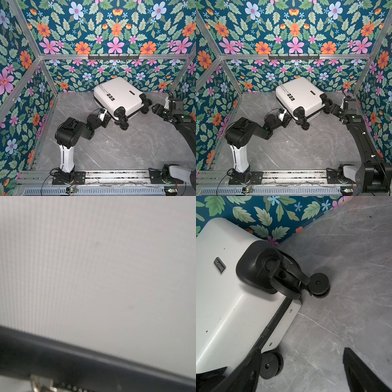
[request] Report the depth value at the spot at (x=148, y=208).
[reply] Around 52 millimeters.
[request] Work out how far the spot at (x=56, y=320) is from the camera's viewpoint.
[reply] Around 70 millimeters.
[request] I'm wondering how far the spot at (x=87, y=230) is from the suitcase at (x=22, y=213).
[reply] Around 16 millimeters.
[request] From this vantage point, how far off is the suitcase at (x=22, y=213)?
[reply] Around 44 millimeters.
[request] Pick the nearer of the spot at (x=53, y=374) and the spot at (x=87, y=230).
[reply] The spot at (x=87, y=230).
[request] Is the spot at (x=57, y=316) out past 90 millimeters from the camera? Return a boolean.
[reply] False
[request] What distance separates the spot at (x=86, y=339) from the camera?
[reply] Around 78 millimeters.
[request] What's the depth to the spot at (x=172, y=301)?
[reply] Around 69 millimeters.
